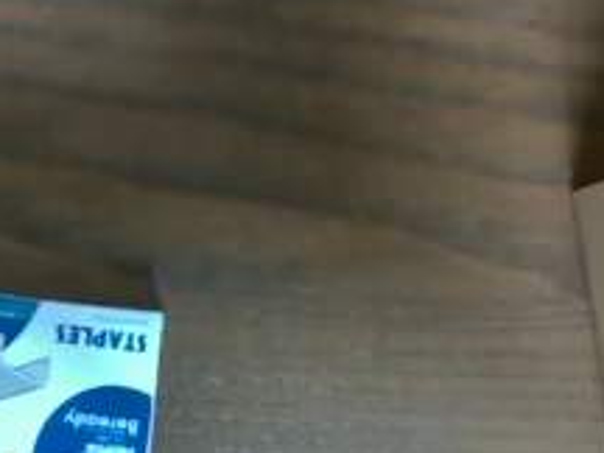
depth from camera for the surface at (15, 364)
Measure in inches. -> The camera is 6.3 inches from the surface at (15, 364).
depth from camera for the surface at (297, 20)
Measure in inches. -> The camera is 7.7 inches from the surface at (297, 20).
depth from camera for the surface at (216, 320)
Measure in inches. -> The camera is 7.2 inches from the surface at (216, 320).
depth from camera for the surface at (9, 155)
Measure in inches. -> The camera is 7.1 inches from the surface at (9, 155).
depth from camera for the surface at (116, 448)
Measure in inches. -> The camera is 6.4 inches from the surface at (116, 448).
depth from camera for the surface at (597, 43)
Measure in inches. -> The camera is 8.2 inches from the surface at (597, 43).
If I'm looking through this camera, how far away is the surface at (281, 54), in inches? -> It's 7.6 inches away.
